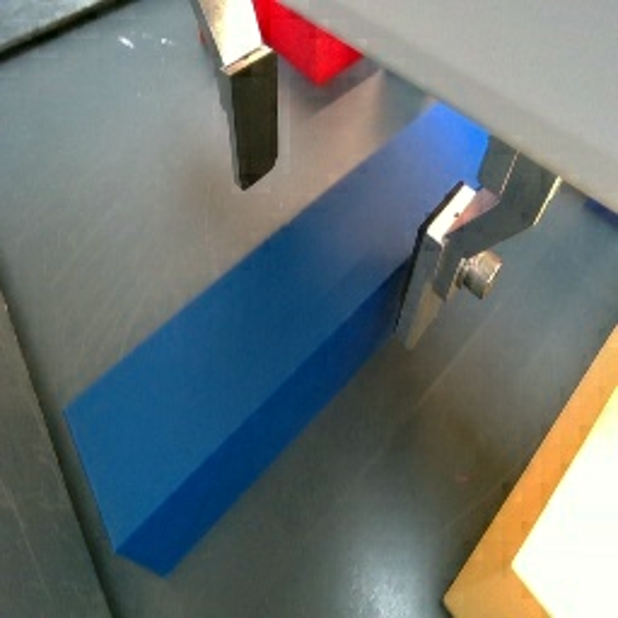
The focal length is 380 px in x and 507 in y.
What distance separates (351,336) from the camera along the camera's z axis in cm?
12.8

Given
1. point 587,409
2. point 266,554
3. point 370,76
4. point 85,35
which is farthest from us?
point 85,35

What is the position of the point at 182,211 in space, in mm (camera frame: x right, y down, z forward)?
(-61, -39, 194)

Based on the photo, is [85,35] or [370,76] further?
[85,35]

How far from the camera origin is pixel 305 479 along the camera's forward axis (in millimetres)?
133

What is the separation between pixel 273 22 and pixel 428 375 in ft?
0.67

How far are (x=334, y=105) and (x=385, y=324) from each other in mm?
131

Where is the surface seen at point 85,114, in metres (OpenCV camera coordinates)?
(-0.135, -0.093, 0.235)

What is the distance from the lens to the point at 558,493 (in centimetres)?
7.7

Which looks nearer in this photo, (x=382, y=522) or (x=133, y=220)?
(x=382, y=522)

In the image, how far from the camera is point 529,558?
71 millimetres

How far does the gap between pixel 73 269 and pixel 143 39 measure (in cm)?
16.4

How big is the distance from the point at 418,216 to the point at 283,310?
0.06 metres

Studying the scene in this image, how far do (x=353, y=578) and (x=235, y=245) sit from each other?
0.12m

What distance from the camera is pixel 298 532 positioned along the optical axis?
0.12m

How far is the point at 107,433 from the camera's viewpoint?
0.10 m

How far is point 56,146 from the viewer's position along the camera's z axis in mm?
222

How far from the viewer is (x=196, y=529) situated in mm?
119

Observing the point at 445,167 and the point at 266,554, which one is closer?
the point at 266,554

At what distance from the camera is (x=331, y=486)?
13.1cm

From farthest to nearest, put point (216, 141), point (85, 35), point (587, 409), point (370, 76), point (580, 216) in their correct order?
point (85, 35), point (370, 76), point (216, 141), point (580, 216), point (587, 409)

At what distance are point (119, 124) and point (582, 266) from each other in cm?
25.6

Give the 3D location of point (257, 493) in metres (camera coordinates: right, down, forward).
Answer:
(-0.016, 0.047, 0.131)
